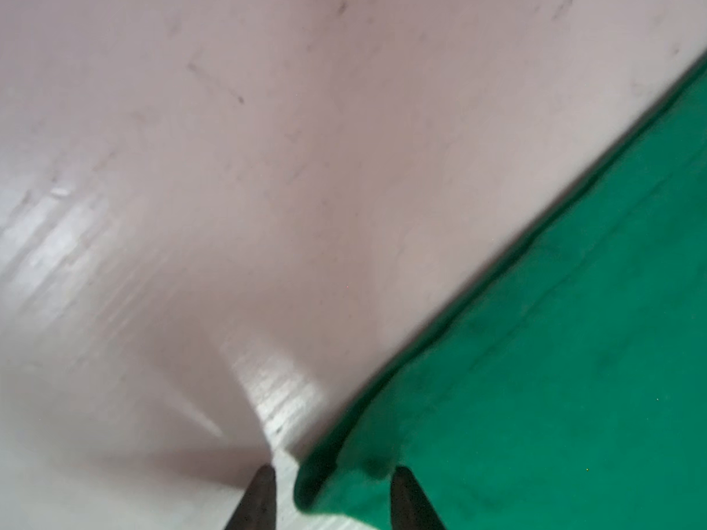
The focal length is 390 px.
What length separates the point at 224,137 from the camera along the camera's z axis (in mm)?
66

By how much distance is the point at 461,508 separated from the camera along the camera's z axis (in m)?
0.116

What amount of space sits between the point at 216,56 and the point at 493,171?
2.32 inches

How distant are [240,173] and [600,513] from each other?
16.6 cm

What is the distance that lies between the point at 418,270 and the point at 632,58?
62 millimetres

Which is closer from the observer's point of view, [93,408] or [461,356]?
[93,408]

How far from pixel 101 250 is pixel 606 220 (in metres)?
0.111

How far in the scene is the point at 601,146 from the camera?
0.094 meters

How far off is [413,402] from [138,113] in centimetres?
8.2

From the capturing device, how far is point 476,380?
0.102 metres

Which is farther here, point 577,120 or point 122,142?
point 577,120

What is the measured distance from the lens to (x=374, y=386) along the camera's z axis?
0.318 feet

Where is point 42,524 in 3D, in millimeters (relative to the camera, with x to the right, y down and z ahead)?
(-67, 52, 79)

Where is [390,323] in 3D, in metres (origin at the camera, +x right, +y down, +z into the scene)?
(0.008, 0.013, 0.091)

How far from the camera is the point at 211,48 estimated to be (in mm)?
61

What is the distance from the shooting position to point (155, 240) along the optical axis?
0.222 ft

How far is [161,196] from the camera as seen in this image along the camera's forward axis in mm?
66

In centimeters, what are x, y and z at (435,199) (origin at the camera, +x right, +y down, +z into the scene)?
(1.7, -1.3, 8.4)

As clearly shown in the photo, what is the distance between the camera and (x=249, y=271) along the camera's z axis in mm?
76

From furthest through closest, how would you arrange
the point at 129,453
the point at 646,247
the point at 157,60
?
the point at 646,247 > the point at 129,453 > the point at 157,60

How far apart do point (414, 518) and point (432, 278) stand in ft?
0.152

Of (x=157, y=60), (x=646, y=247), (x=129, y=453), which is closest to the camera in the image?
(x=157, y=60)

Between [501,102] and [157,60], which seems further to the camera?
[501,102]
